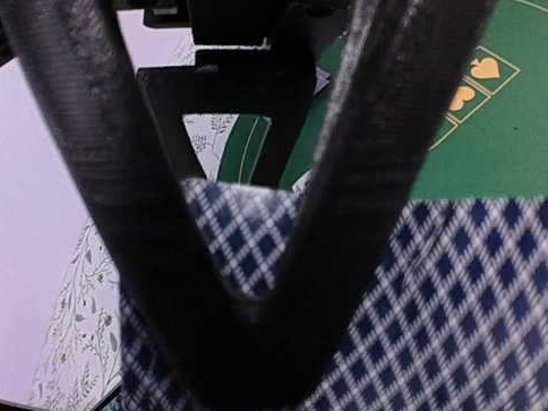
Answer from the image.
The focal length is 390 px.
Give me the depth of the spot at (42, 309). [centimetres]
Around 54.9cm
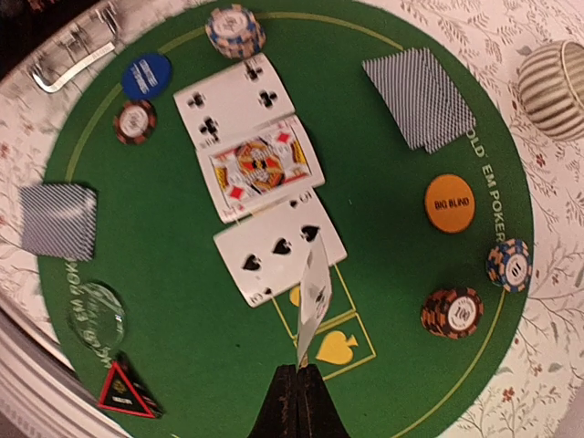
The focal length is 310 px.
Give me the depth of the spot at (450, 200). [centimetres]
Around 23.8cm
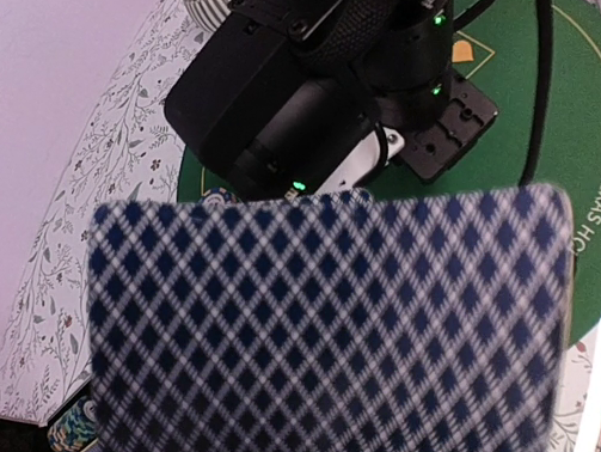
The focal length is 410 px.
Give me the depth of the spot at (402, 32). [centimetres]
Around 13.3cm
